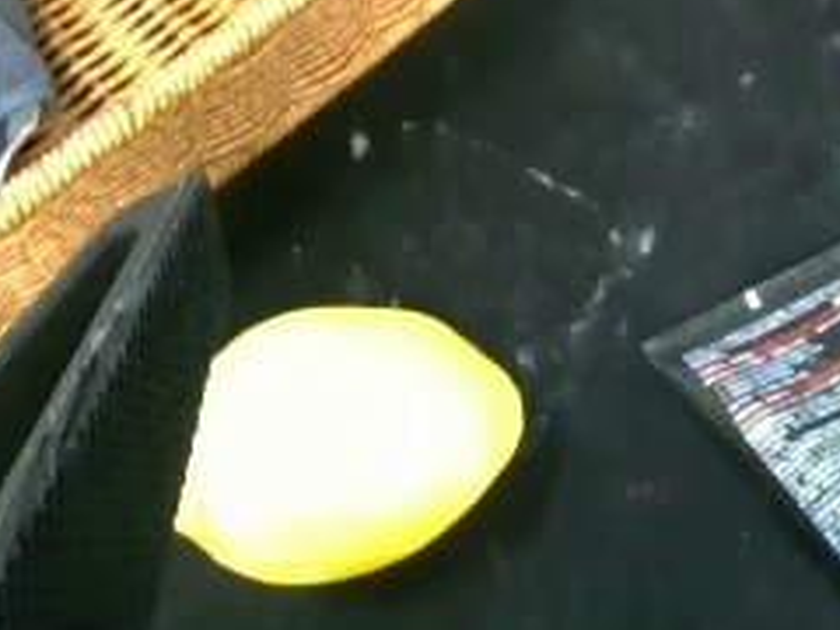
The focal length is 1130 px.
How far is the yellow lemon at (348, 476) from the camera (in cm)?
26.2
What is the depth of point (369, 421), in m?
0.260
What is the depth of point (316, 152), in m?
0.338
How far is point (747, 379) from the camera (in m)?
0.318
